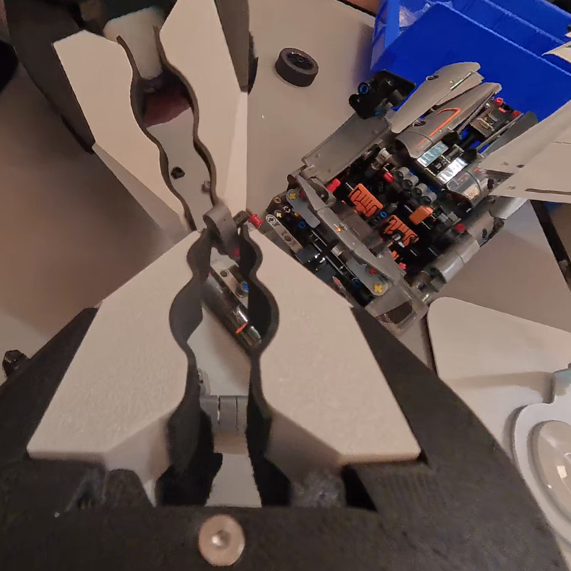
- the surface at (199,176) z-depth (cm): 27.7
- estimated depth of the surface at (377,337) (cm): 9.1
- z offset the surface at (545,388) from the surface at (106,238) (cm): 9.9
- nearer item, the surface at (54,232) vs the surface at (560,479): surface at (54,232)
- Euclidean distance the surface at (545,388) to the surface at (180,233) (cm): 29.4
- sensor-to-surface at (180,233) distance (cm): 15.8
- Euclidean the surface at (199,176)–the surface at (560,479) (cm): 29.8
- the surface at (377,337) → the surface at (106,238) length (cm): 18.6
